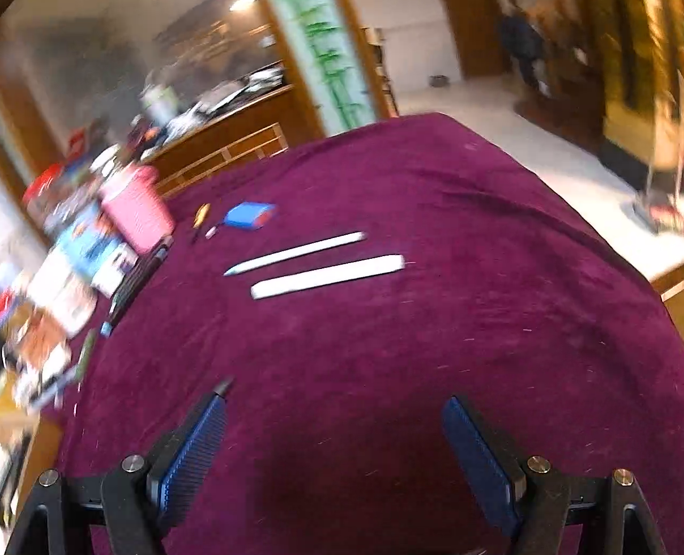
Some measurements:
1. Which one is farther, camera-wise: the point at column 411, row 373 or the point at column 529, row 90? Use a full sentence.
Of the point at column 411, row 373 and the point at column 529, row 90, the one farther from the camera is the point at column 529, row 90.
2. What's the camera depth reading for the point at column 411, row 378? Use a full sentence.
The z-distance from the camera to the point at column 411, row 378 is 0.186 meters.
3. dist the point at column 557, row 454 to the point at column 499, row 126? Use a full sentence.
Going straight from the point at column 557, row 454 to the point at column 499, row 126 covers 2.800 meters.
4. What's the distance to the point at column 499, row 126 from the camera position? Use a full sentence.
From where the picture was taken, the point at column 499, row 126 is about 2.274 meters away.
5. depth from camera for the point at column 327, row 313
Use a full sentence.
In camera coordinates, the point at column 327, row 313 has a depth of 0.250 meters.
6. How far is the point at column 437, row 195 from where the picture was taken? Use a full sentence.
The point at column 437, row 195 sits 0.328 meters from the camera.
